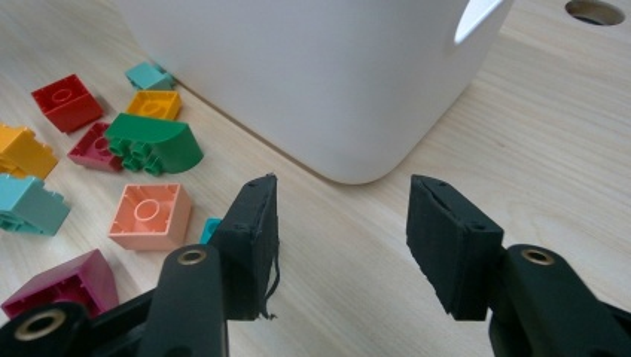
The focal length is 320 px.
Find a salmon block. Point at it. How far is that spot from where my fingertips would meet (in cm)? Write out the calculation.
Where the fingertips would meet: pixel (340, 197), depth ≈ 11.2 cm
Salmon block: pixel (149, 216), depth ≈ 17.7 cm
Forward = object depth − fingertip depth = 17.7 − 11.2 = 6.5 cm
Right of the fingertips ≈ -10.0 cm
Down from the fingertips ≈ 1.5 cm
Straight-line distance = √(forward² + right² + down²) = √(6.5² + (-10.0)² + 1.5²) = 12.0 cm
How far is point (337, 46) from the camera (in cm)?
9.9
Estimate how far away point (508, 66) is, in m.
0.26
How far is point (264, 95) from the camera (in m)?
0.18
